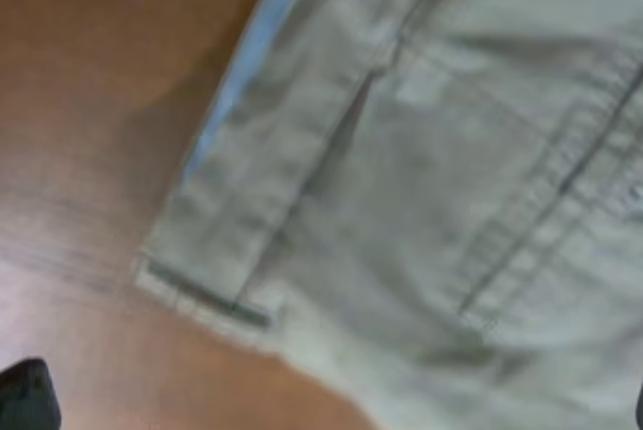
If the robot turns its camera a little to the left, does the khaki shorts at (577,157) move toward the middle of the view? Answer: no
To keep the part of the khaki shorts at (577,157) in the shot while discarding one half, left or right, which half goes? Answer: left
